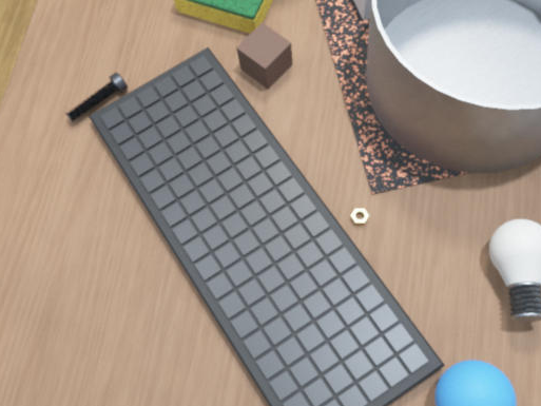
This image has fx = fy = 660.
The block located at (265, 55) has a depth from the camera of 591 millimeters.
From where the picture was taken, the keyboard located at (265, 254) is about 541 millimeters away.
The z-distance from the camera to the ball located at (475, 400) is 449 millimeters.
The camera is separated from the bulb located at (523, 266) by 497 millimeters.
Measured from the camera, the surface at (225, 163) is 574 millimeters away.
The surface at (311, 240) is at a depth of 545 millimeters.
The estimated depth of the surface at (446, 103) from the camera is 482 millimeters.
